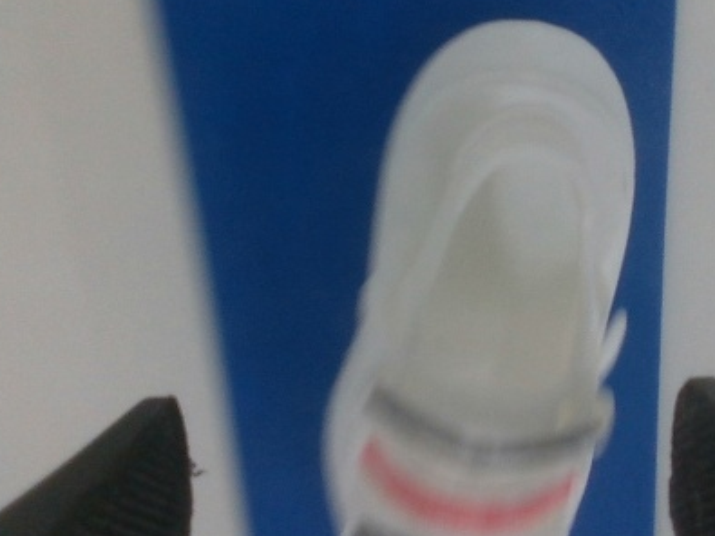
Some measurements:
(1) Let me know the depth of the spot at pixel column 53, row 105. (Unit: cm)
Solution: ~19.2 centimeters.
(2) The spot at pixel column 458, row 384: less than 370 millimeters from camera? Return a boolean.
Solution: True
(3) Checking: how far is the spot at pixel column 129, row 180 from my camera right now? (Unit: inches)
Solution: ~7.6 inches.
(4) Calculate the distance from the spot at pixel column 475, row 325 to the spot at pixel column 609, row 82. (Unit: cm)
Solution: ~5.9 centimeters.
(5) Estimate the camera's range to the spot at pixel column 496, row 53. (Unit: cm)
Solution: ~17.0 centimeters.
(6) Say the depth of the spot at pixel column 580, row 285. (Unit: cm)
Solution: ~17.8 centimeters.
